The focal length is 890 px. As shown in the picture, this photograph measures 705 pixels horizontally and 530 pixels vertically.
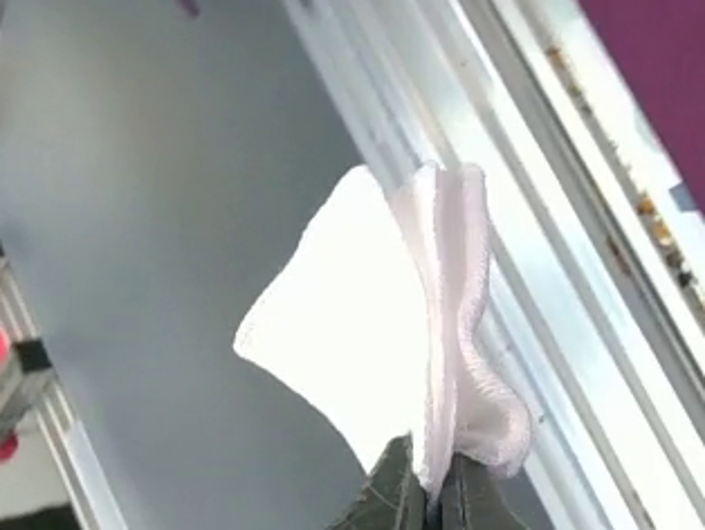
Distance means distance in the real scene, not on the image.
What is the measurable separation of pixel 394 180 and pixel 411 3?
0.080 meters

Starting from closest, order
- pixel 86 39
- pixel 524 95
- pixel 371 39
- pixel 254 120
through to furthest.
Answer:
pixel 524 95
pixel 371 39
pixel 254 120
pixel 86 39

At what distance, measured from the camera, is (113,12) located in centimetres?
58.5

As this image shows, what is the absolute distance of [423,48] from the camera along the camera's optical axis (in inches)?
15.94

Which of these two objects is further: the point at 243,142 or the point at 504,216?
the point at 243,142

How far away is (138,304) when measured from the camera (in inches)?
24.51

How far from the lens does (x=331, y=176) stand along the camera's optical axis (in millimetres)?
460

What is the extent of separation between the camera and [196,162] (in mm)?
544

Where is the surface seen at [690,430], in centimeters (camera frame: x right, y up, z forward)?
(13.3, -6.4, 33.1)

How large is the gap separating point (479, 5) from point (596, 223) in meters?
0.105

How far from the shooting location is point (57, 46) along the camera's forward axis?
0.644 metres

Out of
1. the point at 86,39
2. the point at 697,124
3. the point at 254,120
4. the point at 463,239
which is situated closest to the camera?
the point at 463,239

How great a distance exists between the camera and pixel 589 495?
1.217 feet

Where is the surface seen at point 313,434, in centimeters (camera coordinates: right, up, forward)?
(-2.2, -9.7, 50.2)

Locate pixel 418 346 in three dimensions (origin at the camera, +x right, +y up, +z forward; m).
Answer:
(0.010, -0.012, 0.131)

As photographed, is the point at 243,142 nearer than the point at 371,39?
No

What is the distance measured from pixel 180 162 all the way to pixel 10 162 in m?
0.242

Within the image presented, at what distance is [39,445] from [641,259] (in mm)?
729

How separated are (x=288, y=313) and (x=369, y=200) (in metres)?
0.026

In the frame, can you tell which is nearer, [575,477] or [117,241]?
[575,477]

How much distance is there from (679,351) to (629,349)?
2.2 centimetres

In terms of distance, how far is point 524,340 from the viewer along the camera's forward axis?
38.6 cm

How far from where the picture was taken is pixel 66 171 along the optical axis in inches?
26.13
